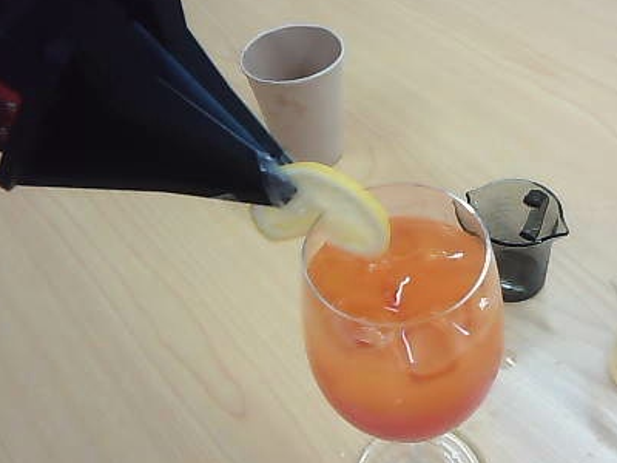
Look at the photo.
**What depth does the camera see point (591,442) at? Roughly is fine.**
Roughly 379 millimeters

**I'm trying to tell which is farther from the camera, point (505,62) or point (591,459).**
Point (505,62)

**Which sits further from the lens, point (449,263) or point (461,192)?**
Point (461,192)

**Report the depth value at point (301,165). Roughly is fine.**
Roughly 229 millimeters

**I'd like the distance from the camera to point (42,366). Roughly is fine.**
Roughly 477 millimeters

